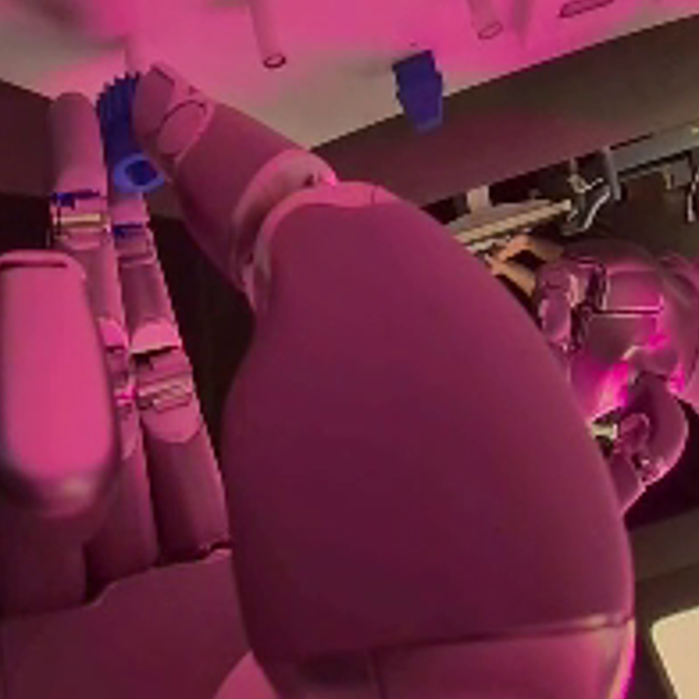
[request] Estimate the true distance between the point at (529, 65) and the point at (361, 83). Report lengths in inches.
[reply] 4.0
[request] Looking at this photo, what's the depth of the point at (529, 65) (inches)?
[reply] 9.4
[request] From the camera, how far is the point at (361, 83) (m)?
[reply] 0.208
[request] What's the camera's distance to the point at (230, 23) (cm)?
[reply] 13.1
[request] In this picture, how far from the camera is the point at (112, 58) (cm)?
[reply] 12.5
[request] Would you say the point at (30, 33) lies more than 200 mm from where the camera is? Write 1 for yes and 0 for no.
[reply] 0
